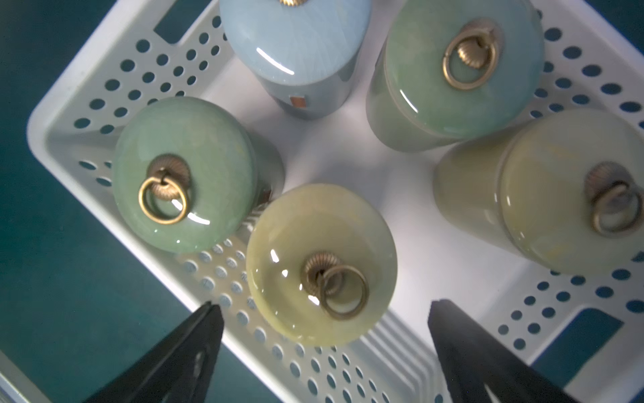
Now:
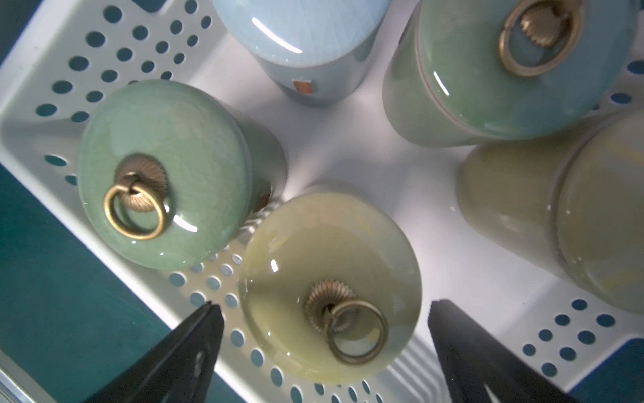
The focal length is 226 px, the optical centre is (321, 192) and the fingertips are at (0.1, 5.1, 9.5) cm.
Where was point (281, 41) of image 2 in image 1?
[279, 65]
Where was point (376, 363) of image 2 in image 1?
[360, 319]
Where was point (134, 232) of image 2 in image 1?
[161, 217]
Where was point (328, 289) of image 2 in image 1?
[320, 259]
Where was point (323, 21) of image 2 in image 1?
[313, 50]
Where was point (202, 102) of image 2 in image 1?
[217, 113]
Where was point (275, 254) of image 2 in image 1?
[275, 242]
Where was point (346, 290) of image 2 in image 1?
[334, 259]
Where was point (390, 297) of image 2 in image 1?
[371, 265]
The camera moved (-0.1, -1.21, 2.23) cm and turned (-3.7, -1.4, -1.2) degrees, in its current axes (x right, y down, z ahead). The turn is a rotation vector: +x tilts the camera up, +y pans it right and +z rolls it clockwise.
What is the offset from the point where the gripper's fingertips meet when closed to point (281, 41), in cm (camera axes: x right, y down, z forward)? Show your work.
Match in image 1: (279, 65)
Lens distortion: small
Corrected for the turn = (279, 65) rotated by (3.7, 1.4, 1.2) degrees = (286, 45)
Shift in x = 286 - 281 = 5 px, too small to triangulate
Depth ≈ 9.0 cm
Right of the camera ≈ -1.6 cm
Down from the camera ≈ -5.6 cm
From the fingertips = (right, down, depth) - fingertips = (-1.6, -5.6, 9.0) - (0.1, 5.1, 9.5) = (-1.7, -10.7, -0.5) cm
Between the fingers? no
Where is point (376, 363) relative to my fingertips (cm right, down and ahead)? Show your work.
Match in image 1: (360, 319)
Lens distortion: small
Corrected for the turn = (360, 319) rotated by (3.7, 1.4, 1.2) degrees = (362, 302)
Shift in y = 302 - 363 = -61 px
Pixels from centre = 302 - 192 = 110 px
Depth = (focal length · move down - pixels from centre · move ahead) / shift = (226 · (-1.21) - 110 · 2.23) / (-61) = (-273.46 - 245.3) / (-61) = -518.76 / (-61) = 8.5 cm
Right of the camera ≈ 2.1 cm
Down from the camera ≈ 6.0 cm
From the fingertips = (right, down, depth) - fingertips = (2.1, 6.0, 8.5) - (0.1, 5.1, 9.5) = (2.0, 0.9, -1.0) cm
Between the fingers? maybe
